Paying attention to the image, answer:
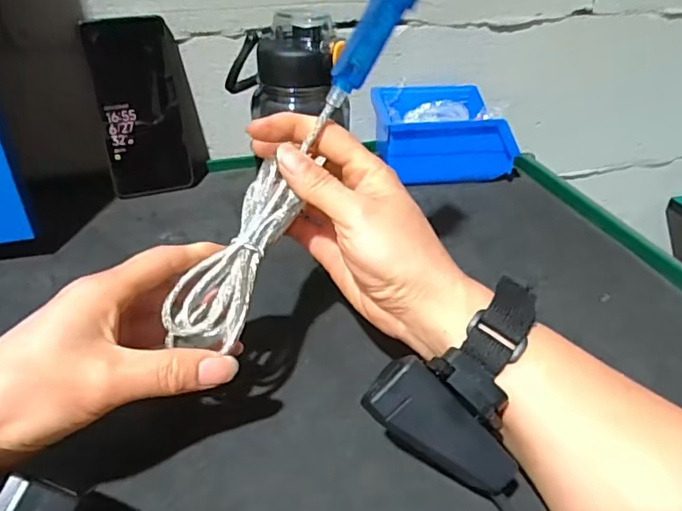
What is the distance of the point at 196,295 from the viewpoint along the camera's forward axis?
11.77 inches

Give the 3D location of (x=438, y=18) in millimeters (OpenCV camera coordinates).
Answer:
(104, -251, 590)

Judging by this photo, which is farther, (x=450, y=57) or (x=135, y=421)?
(x=450, y=57)

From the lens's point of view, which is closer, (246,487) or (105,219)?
(246,487)

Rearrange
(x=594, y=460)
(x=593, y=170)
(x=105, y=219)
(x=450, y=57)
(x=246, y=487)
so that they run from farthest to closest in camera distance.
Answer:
1. (x=593, y=170)
2. (x=450, y=57)
3. (x=105, y=219)
4. (x=246, y=487)
5. (x=594, y=460)

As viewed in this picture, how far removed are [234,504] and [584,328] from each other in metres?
0.27

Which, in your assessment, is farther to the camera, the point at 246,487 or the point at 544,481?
the point at 246,487

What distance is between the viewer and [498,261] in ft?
1.50

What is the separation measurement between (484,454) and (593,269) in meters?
0.25

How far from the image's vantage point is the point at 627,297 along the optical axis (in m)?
0.42

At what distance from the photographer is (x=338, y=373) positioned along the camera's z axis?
0.35 metres

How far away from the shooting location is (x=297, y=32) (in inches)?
17.85

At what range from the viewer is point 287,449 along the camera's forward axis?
305 mm

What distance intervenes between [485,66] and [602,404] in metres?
0.48

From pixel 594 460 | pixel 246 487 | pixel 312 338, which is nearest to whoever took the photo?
pixel 594 460

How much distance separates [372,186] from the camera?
305 mm

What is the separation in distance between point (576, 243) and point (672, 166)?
1.694 ft

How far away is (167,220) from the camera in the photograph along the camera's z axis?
515 millimetres

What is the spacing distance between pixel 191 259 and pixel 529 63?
512 millimetres

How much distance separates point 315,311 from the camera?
1.336ft

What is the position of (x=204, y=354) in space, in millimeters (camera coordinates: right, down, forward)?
(-66, 47, 267)

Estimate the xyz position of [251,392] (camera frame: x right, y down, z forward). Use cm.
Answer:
(-5.5, 8.4, 34.1)

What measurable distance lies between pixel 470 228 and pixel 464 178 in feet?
0.31
